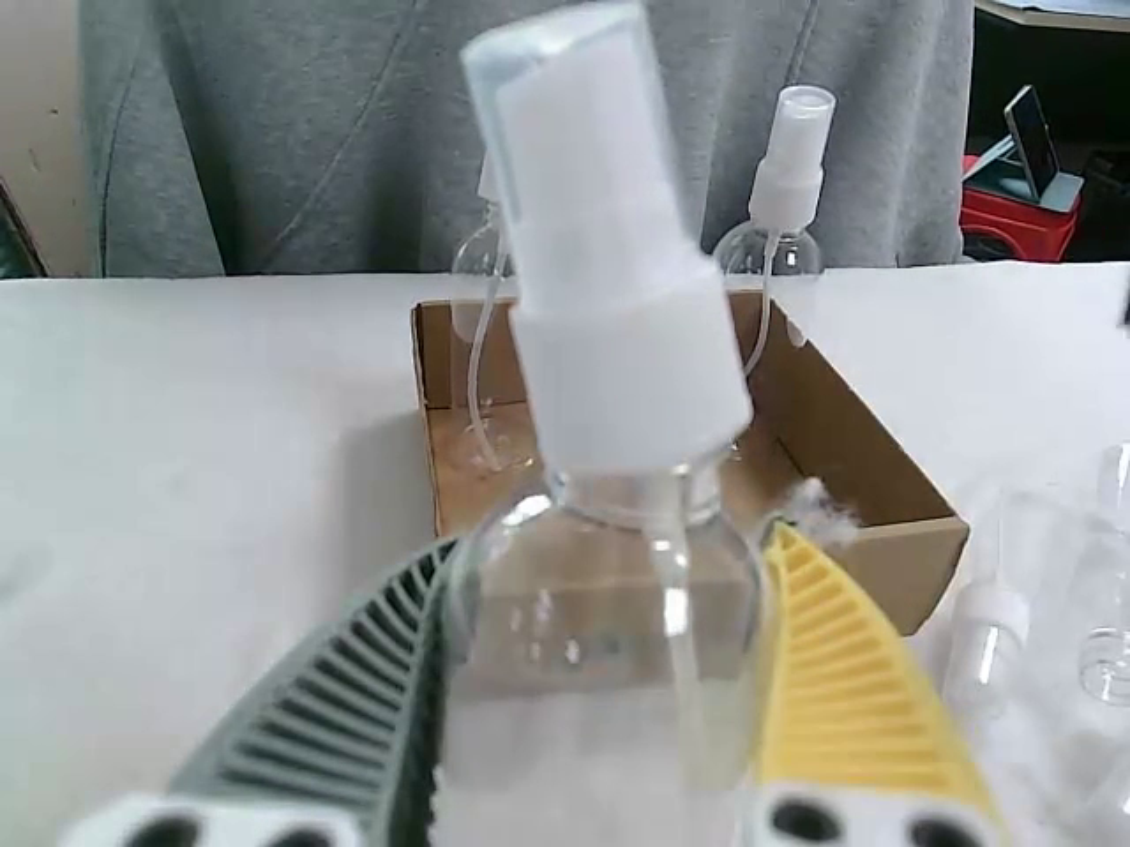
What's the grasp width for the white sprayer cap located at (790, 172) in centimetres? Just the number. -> 1.9
